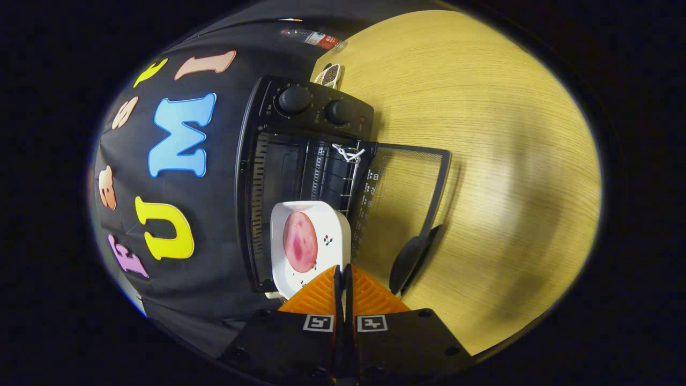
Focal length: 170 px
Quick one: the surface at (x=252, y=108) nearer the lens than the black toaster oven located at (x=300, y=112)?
yes
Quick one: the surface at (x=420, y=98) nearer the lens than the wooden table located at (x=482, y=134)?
no
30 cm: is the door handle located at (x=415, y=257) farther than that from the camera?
no
